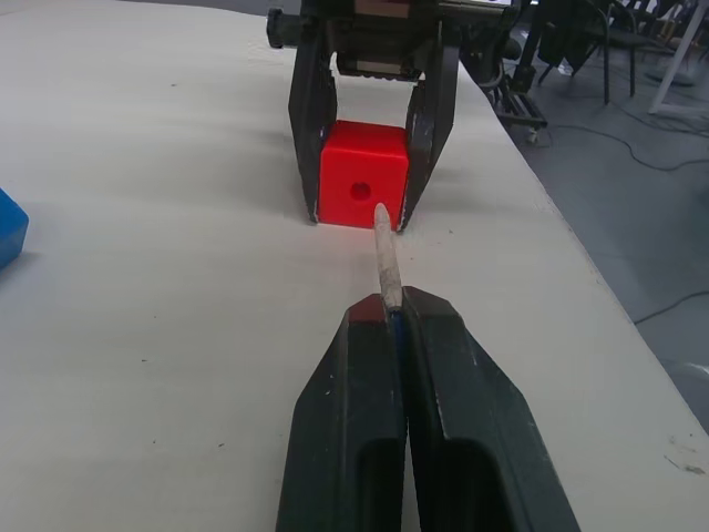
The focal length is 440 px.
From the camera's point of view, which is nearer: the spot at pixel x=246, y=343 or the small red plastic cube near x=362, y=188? spot at pixel x=246, y=343
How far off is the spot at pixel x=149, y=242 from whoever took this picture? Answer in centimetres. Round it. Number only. 14
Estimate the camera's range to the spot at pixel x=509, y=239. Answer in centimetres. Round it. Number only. 17
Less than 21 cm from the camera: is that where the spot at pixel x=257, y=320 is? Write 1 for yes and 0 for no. 1
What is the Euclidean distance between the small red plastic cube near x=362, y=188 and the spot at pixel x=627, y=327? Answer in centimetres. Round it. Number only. 10
